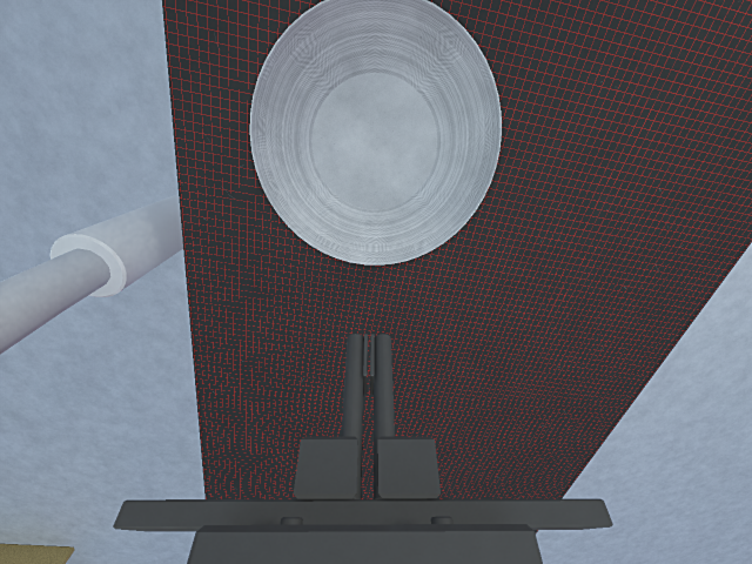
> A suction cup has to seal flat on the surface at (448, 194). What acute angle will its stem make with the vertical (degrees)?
50 degrees
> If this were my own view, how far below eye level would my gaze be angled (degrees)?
64 degrees
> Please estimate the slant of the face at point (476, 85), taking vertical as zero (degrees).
31 degrees
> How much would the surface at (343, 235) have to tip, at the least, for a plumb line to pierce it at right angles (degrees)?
52 degrees
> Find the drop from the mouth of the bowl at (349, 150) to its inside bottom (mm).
65 mm
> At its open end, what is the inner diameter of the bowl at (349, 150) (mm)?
242 mm
